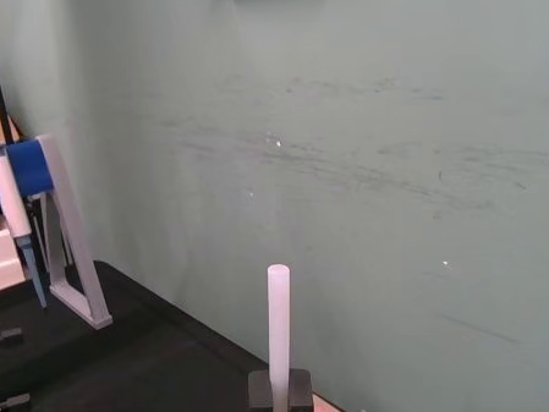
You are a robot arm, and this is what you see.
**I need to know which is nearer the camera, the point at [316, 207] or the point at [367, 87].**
the point at [367, 87]

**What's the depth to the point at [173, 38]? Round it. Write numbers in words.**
one hundred centimetres

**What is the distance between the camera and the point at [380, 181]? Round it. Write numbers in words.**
seventy-four centimetres

